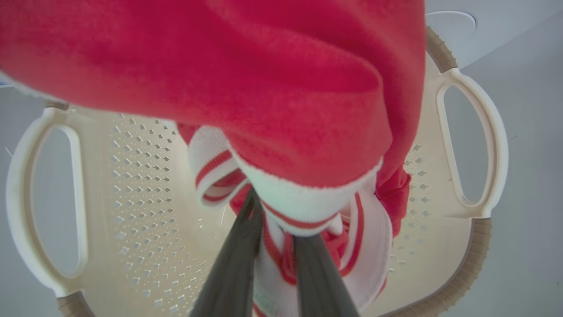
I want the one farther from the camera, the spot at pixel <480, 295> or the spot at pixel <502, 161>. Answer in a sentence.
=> Of the two, the spot at pixel <480, 295> and the spot at pixel <502, 161>, the farther is the spot at pixel <480, 295>.
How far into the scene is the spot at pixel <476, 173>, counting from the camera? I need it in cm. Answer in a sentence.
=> In this image, the depth of the spot at pixel <476, 173> is roughly 37.5 cm.
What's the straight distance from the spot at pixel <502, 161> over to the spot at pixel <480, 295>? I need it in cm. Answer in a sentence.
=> A straight line from the spot at pixel <502, 161> to the spot at pixel <480, 295> would be 41.0 cm long.
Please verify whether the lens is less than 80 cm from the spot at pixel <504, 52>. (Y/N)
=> Y
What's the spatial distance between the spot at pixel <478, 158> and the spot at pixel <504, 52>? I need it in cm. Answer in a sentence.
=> Going straight from the spot at pixel <478, 158> to the spot at pixel <504, 52> covers 25.3 cm.
